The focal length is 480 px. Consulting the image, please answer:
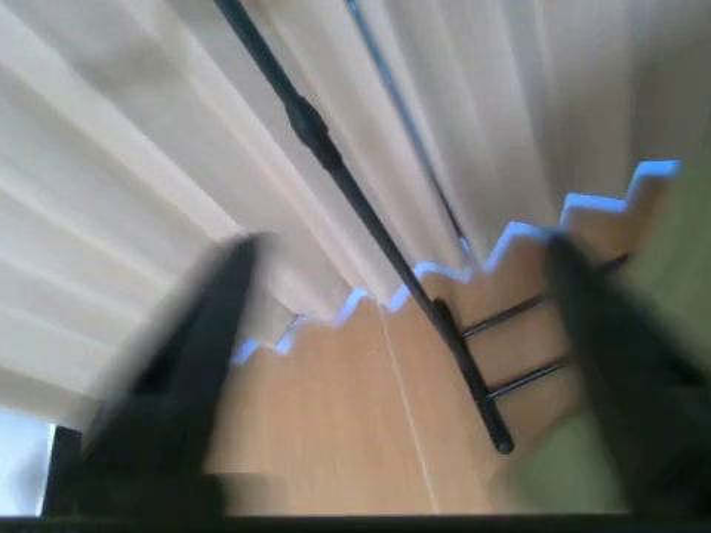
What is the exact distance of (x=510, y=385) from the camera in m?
1.104

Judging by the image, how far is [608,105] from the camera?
3.197 ft

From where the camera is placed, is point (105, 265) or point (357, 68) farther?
point (105, 265)

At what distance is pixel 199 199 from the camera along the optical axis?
0.921 meters

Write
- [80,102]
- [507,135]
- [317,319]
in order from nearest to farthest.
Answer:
[80,102], [507,135], [317,319]

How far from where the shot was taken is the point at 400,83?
808 mm

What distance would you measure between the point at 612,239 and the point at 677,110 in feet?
1.040

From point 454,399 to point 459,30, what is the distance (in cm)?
80.2

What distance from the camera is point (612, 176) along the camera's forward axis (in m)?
1.153

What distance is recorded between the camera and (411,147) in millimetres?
914

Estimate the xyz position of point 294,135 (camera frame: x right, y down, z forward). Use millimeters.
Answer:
(-110, -234, 860)

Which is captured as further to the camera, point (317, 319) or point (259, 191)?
point (317, 319)

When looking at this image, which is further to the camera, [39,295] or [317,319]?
[317,319]

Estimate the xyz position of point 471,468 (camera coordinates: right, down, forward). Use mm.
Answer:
(260, 452, 1068)

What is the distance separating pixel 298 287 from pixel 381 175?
1.210 feet

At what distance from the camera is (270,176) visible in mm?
984

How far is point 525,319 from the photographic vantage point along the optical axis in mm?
1170

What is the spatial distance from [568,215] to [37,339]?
1398mm

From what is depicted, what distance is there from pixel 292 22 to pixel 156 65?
220 millimetres

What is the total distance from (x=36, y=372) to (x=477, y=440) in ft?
3.996

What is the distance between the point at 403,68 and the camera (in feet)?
2.558

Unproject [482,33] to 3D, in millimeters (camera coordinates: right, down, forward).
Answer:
(210, -387, 789)

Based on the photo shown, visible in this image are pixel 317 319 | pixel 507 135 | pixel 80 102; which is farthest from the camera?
pixel 317 319
